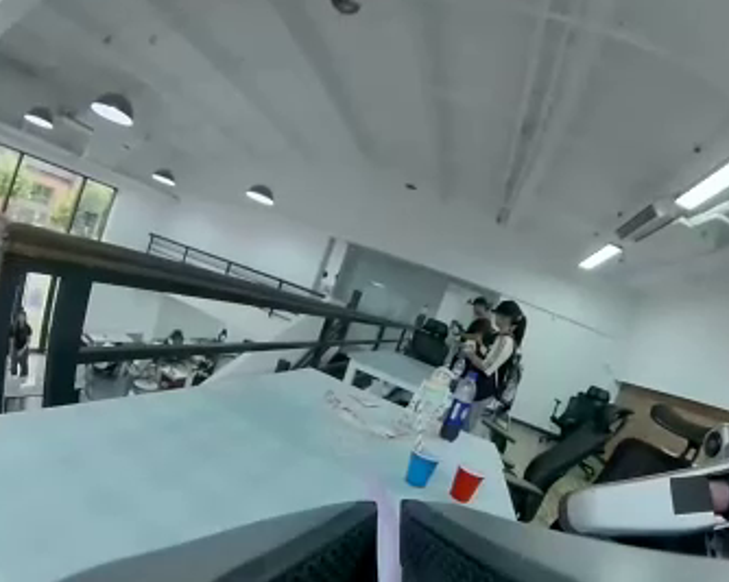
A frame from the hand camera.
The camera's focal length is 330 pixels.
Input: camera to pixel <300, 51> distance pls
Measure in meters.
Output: It's about 3.476 meters away.
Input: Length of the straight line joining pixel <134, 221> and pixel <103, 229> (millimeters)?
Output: It's about 636 millimeters.
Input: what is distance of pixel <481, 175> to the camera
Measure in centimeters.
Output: 482.1 centimeters from the camera.
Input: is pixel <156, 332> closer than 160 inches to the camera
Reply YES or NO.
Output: NO.
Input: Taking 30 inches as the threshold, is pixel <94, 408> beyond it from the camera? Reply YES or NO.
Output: NO.
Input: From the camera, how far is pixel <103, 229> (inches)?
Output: I'd say 226.6 inches.
